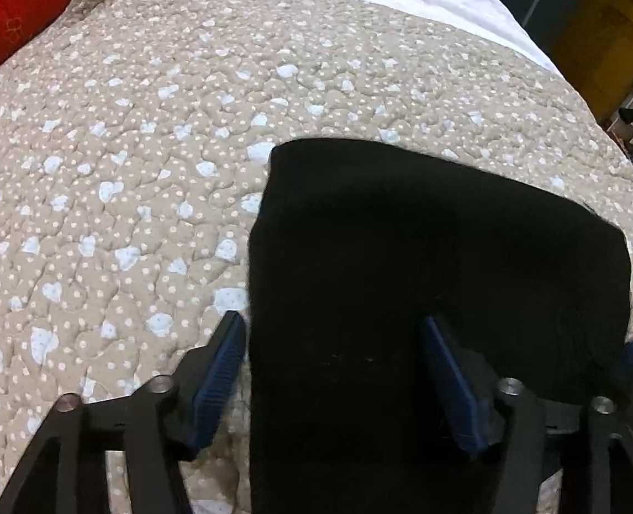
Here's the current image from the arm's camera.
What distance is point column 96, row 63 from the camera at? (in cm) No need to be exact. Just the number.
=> 22
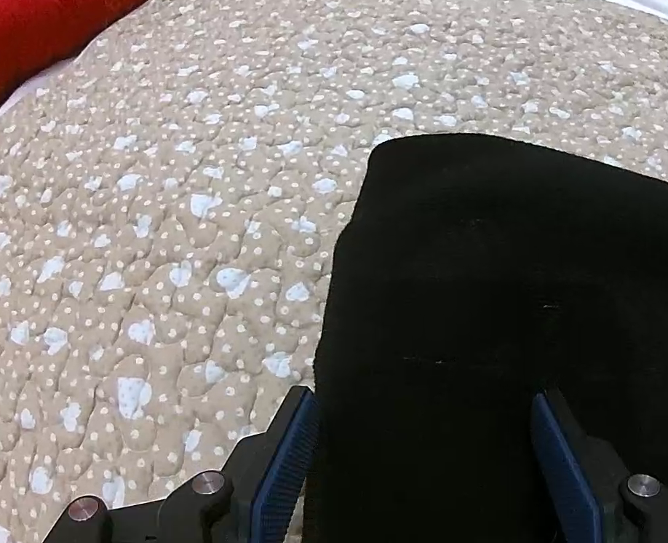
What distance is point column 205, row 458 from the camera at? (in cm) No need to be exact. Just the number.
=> 14
